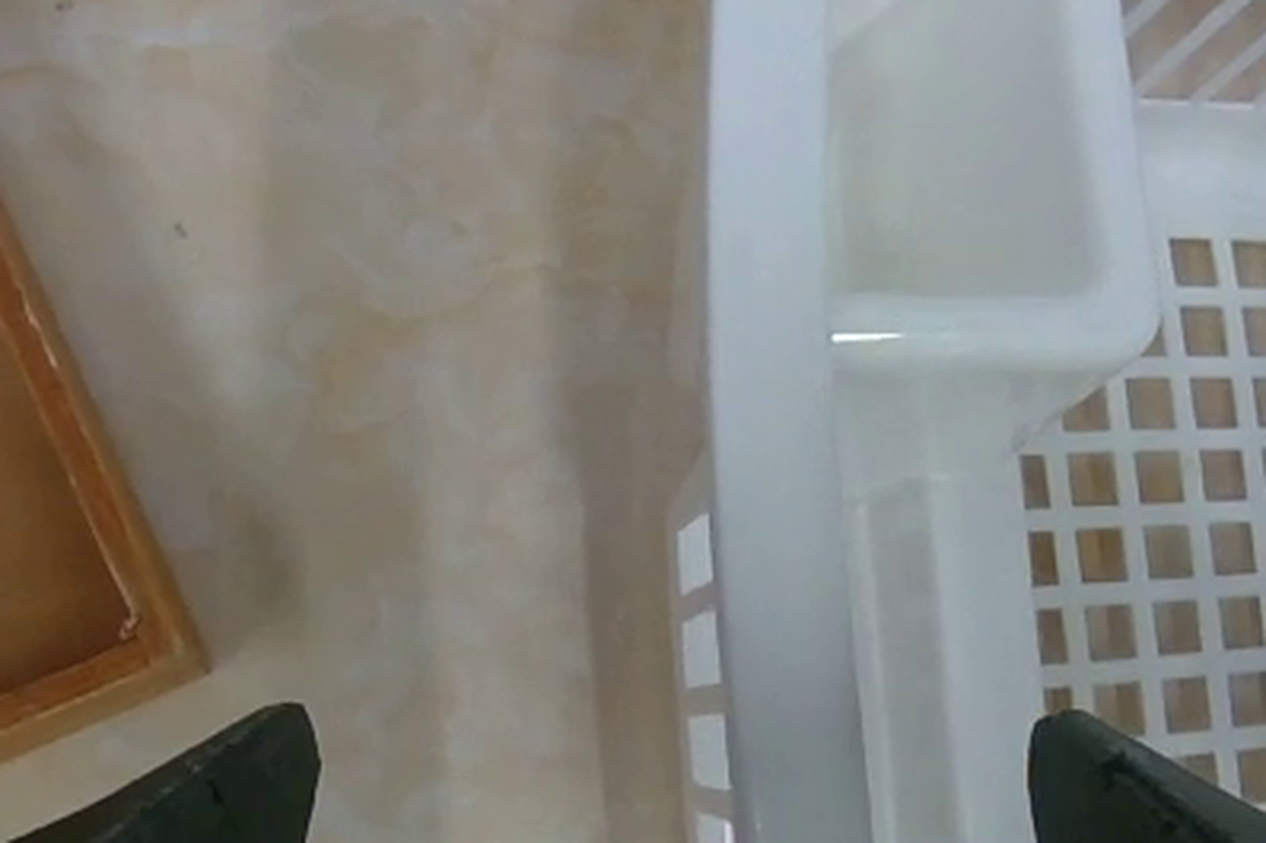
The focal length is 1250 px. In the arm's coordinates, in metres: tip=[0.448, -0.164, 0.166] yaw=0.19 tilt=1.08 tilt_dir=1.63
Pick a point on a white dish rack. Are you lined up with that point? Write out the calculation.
White dish rack: pixel (1048, 265)
Spot straight below the gripper: (531, 787)
Error right in the picture ≈ 0.080 m
Error up in the picture ≈ 0.089 m
Picture right, in the arm's axes = (cos(yaw), sin(yaw)) = (cos(0.19), sin(0.19)) = (0.982, 0.189)
Picture up, in the arm's axes = (-sin(yaw), cos(yaw)) = (-0.189, 0.982)
Move = error right · picture right + error up · picture up = 0.080 · (0.982, 0.189) + 0.089 · (-0.189, 0.982) = (0.062, 0.103) m
Goal = tip + move = (0.448, -0.164) + (0.062, 0.103) = (0.510, -0.061) m
Length of the move = √(0.062² + 0.103²) = 0.120 m
Lined up (within 0.02 m)? 0.120 ≥ 0.02, so no
